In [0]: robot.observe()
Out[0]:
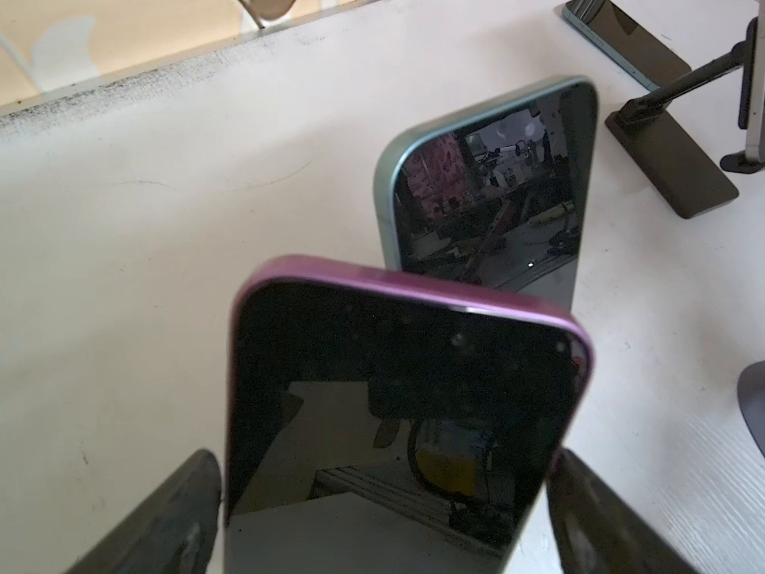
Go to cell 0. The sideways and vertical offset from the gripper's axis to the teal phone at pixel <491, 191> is 2.6 cm right and 5.7 cm up.
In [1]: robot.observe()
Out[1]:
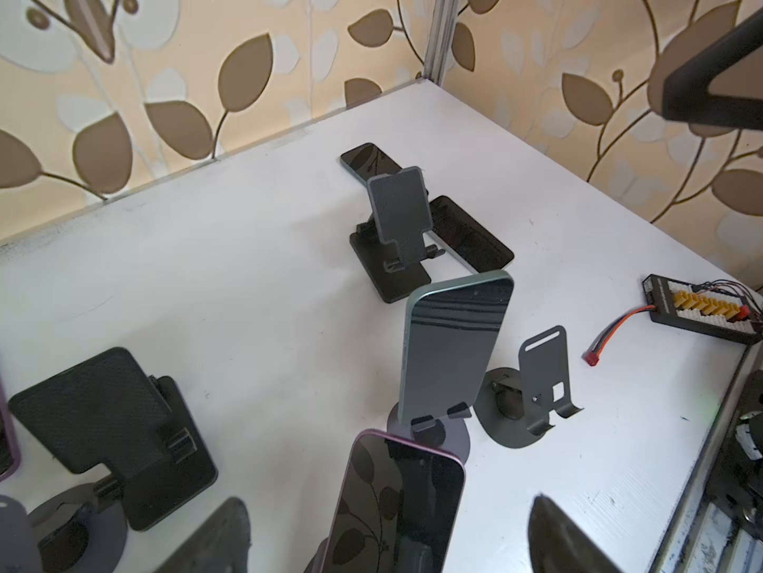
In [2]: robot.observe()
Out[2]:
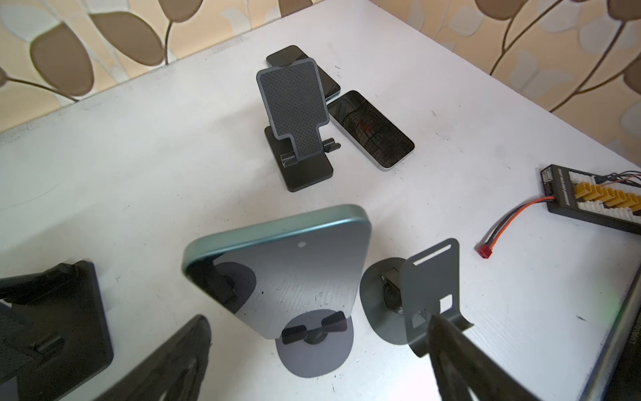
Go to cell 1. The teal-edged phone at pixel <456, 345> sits 16.0 cm from the gripper's fingertips.
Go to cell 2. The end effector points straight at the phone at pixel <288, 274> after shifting 1.4 cm left and 1.4 cm up.
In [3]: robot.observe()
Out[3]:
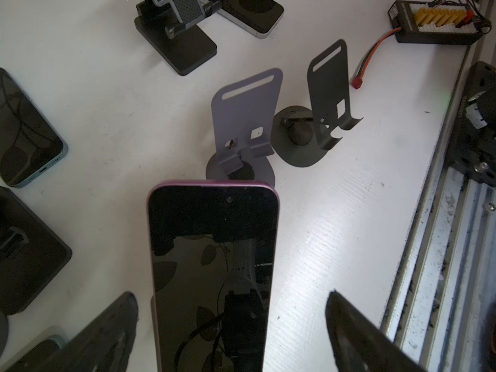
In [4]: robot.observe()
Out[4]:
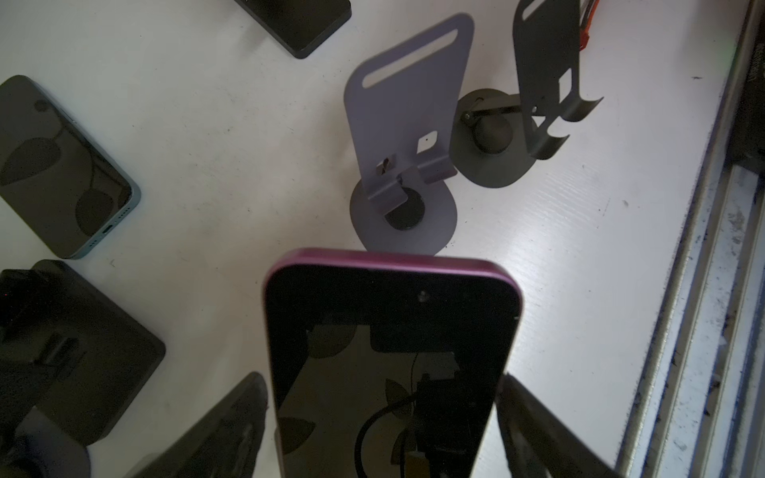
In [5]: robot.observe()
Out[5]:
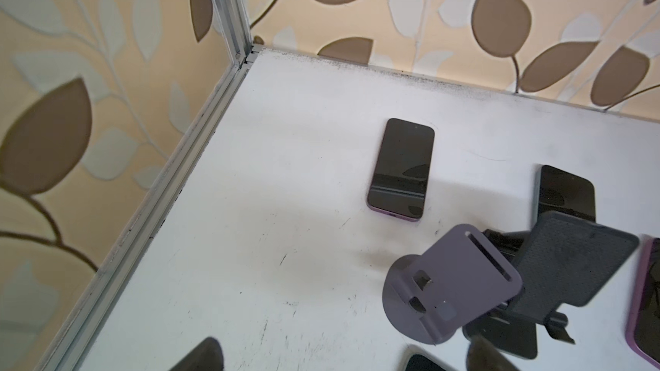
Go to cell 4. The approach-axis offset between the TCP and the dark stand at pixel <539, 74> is 11.1 cm.
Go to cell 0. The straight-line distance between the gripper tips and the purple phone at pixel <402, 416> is 2.5 cm.
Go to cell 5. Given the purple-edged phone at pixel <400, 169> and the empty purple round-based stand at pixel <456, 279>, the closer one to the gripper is the empty purple round-based stand.
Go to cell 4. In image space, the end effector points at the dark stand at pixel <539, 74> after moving up.
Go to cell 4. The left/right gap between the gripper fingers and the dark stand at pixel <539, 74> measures 8.9 cm right.
